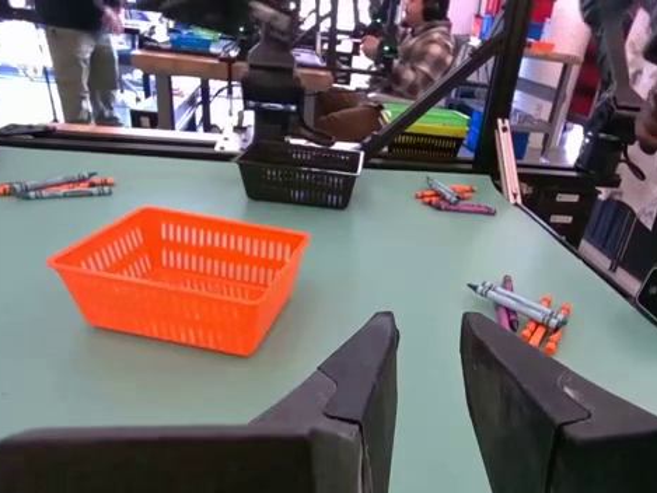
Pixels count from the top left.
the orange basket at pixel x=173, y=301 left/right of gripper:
Left
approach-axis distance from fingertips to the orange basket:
0.169 m
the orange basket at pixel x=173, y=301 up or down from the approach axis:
Down
